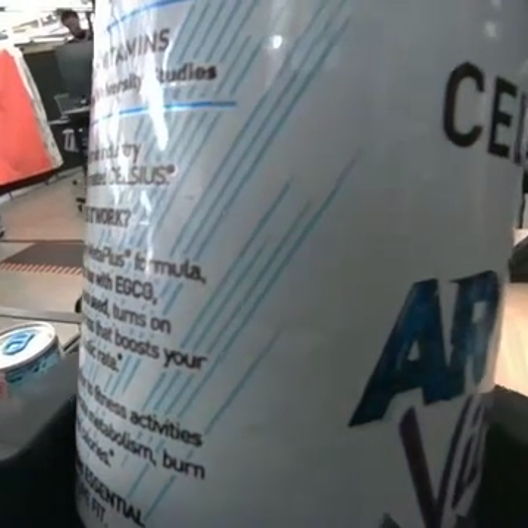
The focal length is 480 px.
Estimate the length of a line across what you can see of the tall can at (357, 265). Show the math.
Physical size ≈ 5.5 cm
Opposite edges: (85, 254), (506, 272)
Size in the image = √((506 − 85)² + (272 − 254)²) = 421 px
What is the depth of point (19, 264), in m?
3.601
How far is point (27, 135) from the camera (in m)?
5.017
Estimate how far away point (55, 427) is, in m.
0.066
